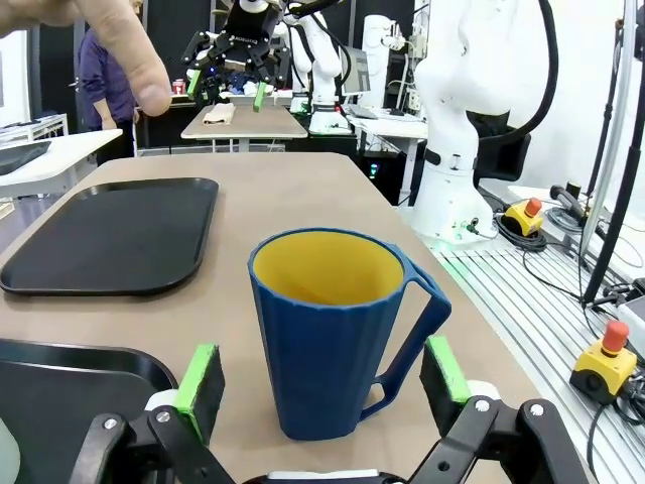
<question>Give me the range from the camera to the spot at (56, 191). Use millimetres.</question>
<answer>818 mm</answer>
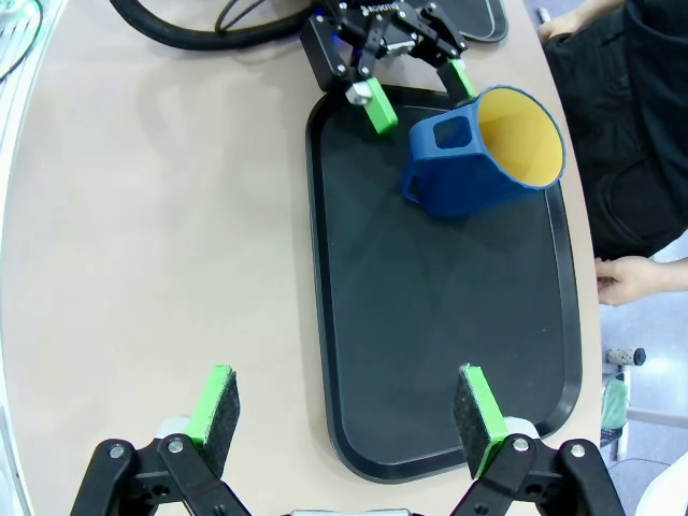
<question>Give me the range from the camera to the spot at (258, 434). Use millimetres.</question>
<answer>276 mm</answer>
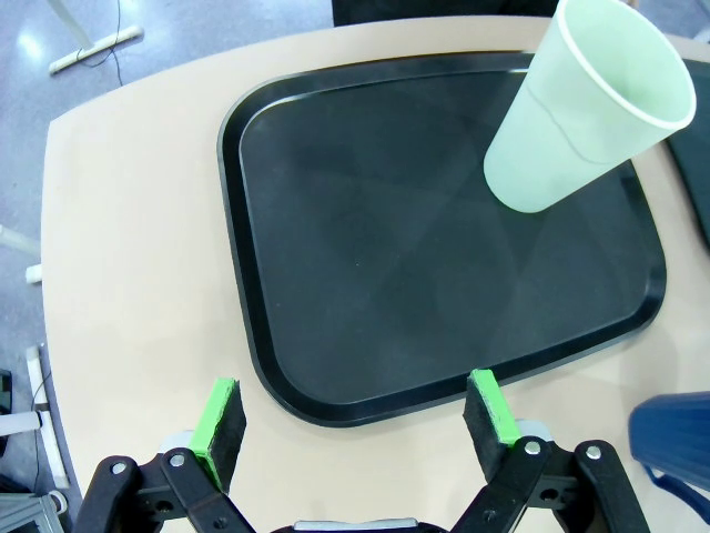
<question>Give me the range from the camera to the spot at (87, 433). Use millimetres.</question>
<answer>251 mm</answer>
